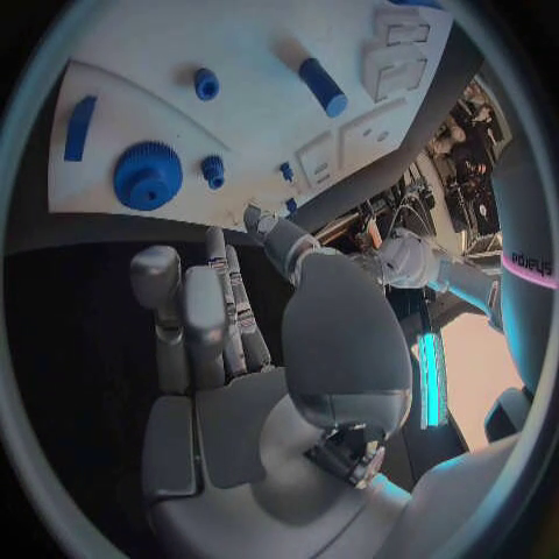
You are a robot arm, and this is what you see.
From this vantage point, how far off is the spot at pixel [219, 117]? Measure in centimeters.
9.4 cm.
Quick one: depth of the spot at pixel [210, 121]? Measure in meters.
0.094 m.
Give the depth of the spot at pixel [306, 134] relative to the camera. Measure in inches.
5.8 in.
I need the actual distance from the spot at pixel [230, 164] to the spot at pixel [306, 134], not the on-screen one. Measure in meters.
0.090 m.
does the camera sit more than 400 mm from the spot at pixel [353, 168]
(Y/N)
N.
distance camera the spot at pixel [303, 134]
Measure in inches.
5.7 in.
